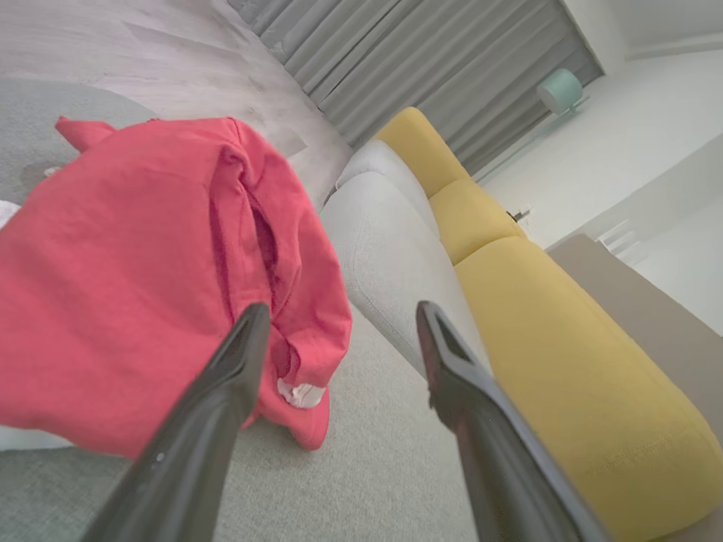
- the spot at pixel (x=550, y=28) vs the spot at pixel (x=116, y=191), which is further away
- The spot at pixel (x=550, y=28)
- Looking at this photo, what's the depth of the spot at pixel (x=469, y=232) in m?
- 1.88 meters
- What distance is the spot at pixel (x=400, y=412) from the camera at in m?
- 0.36 meters
